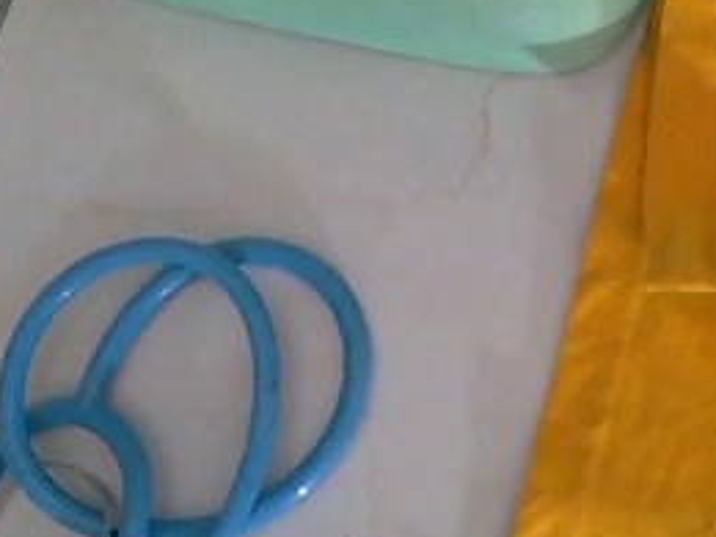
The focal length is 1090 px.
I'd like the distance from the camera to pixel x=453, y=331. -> 34.2 centimeters
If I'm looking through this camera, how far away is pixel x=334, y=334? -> 35.0 centimeters
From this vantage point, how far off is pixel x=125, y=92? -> 38.3 centimeters
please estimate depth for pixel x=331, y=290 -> 34.9 centimeters
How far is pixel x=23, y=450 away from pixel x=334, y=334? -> 9.9 centimeters
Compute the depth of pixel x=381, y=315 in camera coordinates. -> 34.8 centimeters
